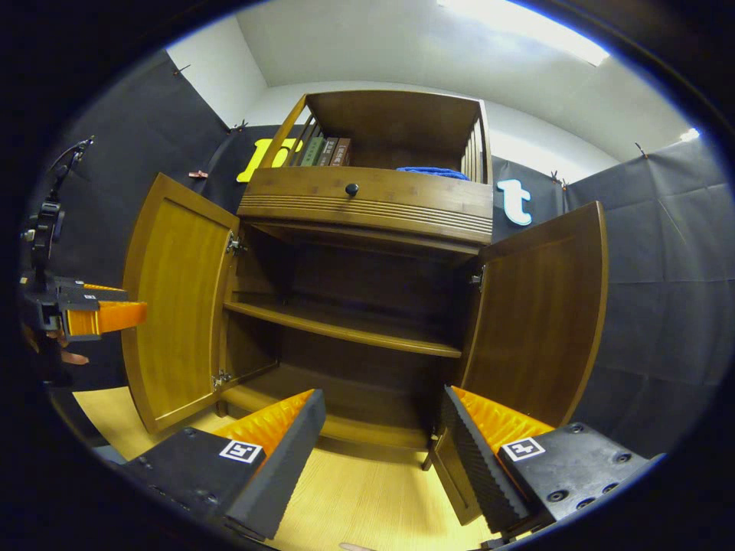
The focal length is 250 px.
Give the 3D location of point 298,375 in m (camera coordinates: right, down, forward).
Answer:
(-0.232, 0.374, 0.735)

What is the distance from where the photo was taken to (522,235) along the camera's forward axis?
0.281 metres

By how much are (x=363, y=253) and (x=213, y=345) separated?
1.804 ft

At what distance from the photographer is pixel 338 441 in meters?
0.500

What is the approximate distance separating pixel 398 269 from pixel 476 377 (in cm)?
50.9

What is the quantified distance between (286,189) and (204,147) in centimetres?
88.3

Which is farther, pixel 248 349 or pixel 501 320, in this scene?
pixel 248 349

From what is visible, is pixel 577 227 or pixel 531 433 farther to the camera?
pixel 577 227

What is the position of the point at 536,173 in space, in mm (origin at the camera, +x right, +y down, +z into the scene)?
(955, -680, 1052)

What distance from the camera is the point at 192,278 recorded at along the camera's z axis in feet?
1.211

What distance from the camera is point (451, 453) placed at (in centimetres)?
30.2

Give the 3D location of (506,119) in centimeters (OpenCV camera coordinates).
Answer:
(97.9, -130.7, 122.1)

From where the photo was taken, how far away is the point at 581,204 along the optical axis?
840 mm

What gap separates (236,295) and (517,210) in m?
1.202

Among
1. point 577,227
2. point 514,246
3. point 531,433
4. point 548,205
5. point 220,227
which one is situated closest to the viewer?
point 531,433

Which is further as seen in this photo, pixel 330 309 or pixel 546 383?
pixel 330 309

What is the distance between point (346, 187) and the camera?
448mm

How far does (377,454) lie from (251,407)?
0.336m

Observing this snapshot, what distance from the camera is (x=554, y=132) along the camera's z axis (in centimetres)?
118.6

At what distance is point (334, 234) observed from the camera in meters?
0.497

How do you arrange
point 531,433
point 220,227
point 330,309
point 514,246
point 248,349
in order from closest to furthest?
1. point 531,433
2. point 514,246
3. point 220,227
4. point 248,349
5. point 330,309

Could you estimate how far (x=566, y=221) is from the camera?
7.42 inches

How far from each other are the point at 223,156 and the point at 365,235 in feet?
3.434
